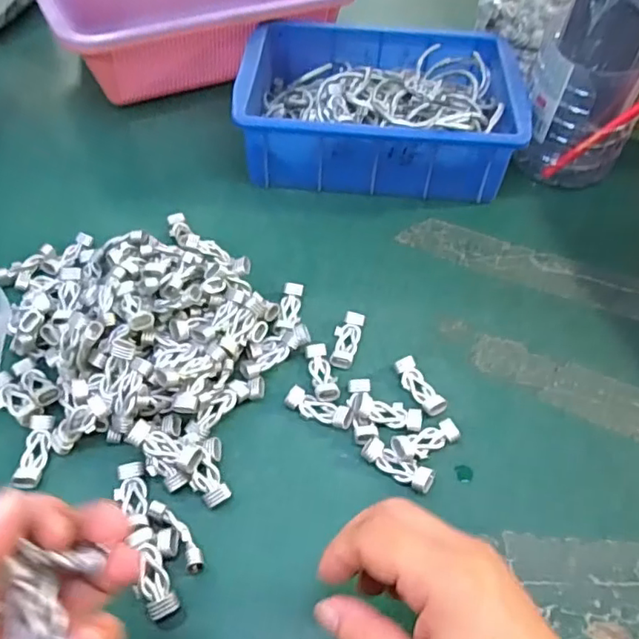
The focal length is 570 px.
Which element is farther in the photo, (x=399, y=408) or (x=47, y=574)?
(x=399, y=408)

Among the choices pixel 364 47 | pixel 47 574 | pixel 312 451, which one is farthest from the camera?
pixel 364 47

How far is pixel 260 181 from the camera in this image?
508 millimetres

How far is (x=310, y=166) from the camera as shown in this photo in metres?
0.49

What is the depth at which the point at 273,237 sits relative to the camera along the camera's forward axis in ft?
1.55

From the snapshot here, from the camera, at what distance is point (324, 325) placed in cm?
41.9

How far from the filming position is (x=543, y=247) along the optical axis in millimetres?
475

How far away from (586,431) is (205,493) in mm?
244

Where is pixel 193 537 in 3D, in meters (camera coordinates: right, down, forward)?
(-0.071, 0.123, 0.322)

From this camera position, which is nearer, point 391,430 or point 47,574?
point 47,574

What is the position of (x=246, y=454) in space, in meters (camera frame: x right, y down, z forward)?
(-0.045, 0.083, 0.355)

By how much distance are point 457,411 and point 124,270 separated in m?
0.24

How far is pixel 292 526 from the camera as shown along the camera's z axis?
0.33m

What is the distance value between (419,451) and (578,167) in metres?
0.33

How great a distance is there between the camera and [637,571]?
1.045ft

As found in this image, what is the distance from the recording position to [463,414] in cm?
37.7

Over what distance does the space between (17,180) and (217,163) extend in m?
0.17

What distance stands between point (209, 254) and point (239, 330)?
0.256ft

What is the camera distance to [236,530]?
12.90 inches

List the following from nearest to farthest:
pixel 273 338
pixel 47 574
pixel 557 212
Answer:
pixel 47 574
pixel 273 338
pixel 557 212

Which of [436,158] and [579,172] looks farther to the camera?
[579,172]

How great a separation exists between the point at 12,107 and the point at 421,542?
57.4cm

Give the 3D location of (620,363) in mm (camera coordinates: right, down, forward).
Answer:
(214, 31, 407)
